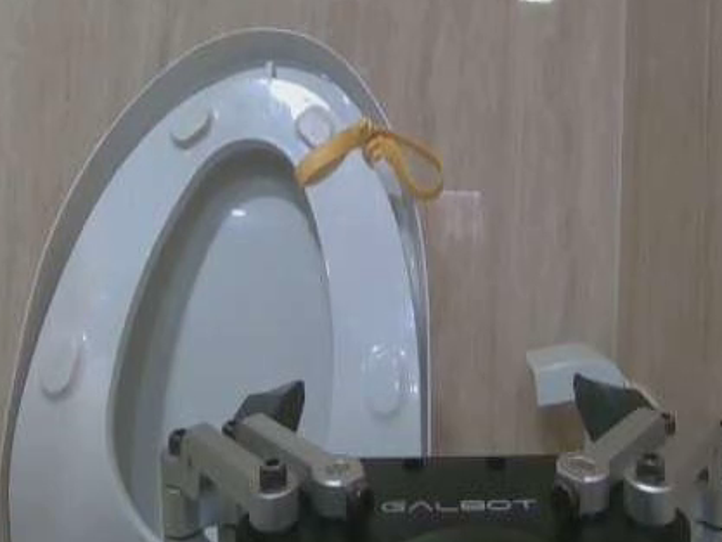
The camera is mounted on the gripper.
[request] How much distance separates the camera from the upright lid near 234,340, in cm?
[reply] 59.2 cm.
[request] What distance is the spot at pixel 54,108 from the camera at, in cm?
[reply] 75.5 cm.
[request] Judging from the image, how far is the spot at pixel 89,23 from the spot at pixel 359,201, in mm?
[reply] 456 mm.
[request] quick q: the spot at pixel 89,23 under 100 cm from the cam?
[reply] Yes.
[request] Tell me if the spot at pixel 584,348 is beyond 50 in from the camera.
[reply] No.
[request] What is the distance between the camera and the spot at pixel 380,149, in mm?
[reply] 546 mm.
